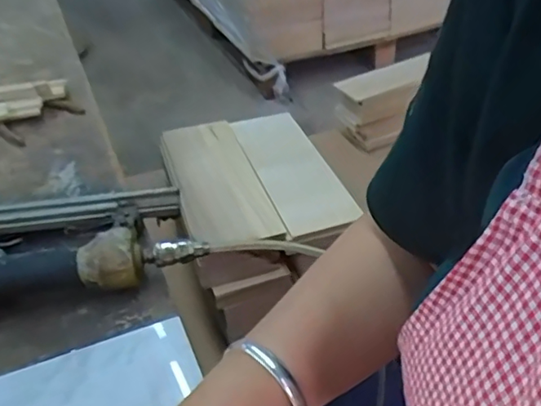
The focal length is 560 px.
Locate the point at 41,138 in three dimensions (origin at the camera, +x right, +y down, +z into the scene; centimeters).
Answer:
(-28.2, -7.9, 73.0)

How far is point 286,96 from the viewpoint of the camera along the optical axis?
216.9cm

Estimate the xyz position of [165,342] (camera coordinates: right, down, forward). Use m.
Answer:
(-0.085, 0.115, 0.464)

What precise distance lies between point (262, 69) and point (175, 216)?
5.159 ft

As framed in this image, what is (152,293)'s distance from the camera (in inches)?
20.41

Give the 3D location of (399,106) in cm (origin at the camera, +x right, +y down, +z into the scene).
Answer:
(26.2, -19.4, 113.0)

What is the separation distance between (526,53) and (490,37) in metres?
0.022

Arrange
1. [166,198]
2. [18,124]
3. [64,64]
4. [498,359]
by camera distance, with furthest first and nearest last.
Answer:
1. [64,64]
2. [18,124]
3. [166,198]
4. [498,359]

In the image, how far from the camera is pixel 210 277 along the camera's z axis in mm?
705

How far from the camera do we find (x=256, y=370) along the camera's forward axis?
299mm

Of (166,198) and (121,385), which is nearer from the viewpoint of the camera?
(121,385)

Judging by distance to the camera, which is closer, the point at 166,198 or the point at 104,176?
the point at 166,198

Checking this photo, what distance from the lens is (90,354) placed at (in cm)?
45.5

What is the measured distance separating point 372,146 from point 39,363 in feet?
2.749

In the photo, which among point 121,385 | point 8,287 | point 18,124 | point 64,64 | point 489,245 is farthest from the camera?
point 64,64

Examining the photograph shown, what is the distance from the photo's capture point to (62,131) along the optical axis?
29.10 inches

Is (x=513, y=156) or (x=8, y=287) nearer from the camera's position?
(x=513, y=156)

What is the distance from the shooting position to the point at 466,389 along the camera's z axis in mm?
185

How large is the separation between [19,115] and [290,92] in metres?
1.505

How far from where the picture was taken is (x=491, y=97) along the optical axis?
221mm

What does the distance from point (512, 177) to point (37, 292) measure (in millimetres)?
419

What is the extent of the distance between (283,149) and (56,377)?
478 mm

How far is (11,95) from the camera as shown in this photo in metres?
0.741
